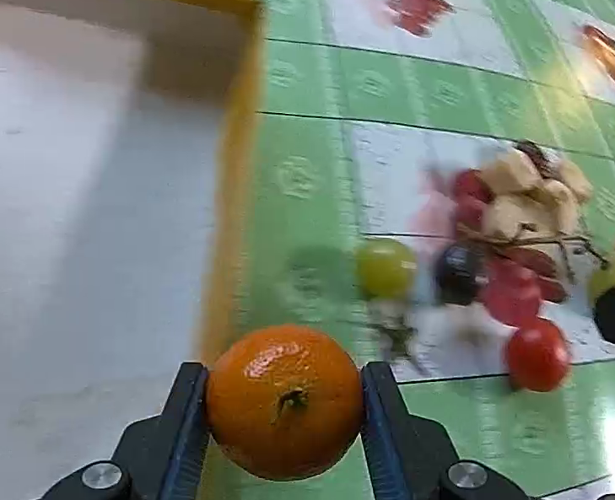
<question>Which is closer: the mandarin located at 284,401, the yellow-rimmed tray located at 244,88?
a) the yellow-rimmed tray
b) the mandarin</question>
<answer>b</answer>
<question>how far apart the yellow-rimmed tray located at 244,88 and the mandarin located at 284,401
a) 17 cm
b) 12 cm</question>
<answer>a</answer>
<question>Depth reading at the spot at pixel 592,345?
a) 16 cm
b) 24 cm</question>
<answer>b</answer>
